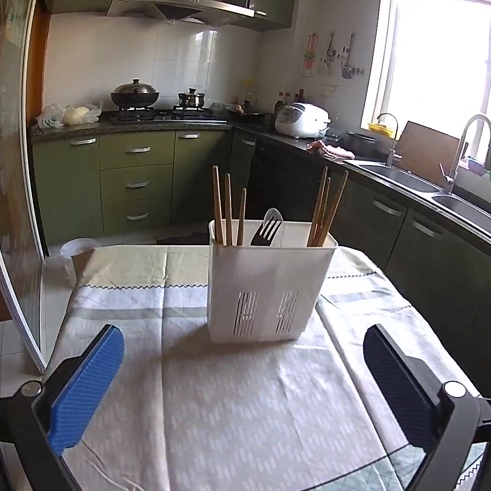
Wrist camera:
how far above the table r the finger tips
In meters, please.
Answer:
0.212 metres
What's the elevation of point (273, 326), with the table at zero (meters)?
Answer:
0.034 metres
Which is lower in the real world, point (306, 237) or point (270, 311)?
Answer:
point (270, 311)
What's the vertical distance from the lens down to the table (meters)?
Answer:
0.307 metres
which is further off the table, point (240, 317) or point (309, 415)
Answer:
point (240, 317)
